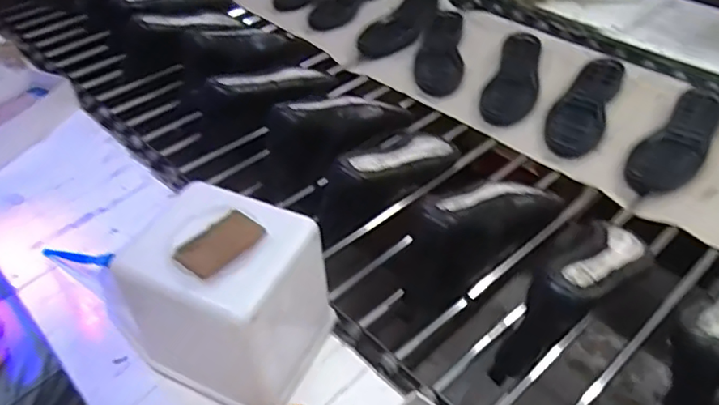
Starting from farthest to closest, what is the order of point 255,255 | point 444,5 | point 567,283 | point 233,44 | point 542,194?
point 444,5
point 233,44
point 542,194
point 567,283
point 255,255

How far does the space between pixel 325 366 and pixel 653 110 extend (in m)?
0.693

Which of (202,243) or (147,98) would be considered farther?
(147,98)

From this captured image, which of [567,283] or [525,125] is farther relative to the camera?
[525,125]

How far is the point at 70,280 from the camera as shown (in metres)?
0.698

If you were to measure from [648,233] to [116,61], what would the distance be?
0.999 metres

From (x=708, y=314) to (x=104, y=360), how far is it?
2.048 feet

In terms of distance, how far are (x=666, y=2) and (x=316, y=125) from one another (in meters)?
0.845

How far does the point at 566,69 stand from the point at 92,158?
808 mm

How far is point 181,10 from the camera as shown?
1.184 meters

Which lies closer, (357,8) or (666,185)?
(666,185)

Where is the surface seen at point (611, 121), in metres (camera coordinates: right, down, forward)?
(0.410, -0.132, 0.937)

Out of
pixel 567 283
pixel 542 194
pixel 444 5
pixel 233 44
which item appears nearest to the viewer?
pixel 567 283

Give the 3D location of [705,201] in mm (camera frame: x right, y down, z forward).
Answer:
(488, -2, 813)

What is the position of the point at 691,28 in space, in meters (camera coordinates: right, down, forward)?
(0.645, -0.337, 1.119)

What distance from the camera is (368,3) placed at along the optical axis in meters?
1.271

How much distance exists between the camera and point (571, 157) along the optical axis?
2.924ft

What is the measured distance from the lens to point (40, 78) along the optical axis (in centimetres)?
96.0

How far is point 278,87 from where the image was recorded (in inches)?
36.82

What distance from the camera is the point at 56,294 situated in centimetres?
68.9

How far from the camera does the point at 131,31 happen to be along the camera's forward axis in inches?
43.90

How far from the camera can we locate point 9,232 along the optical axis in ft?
2.551

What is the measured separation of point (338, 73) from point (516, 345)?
657mm
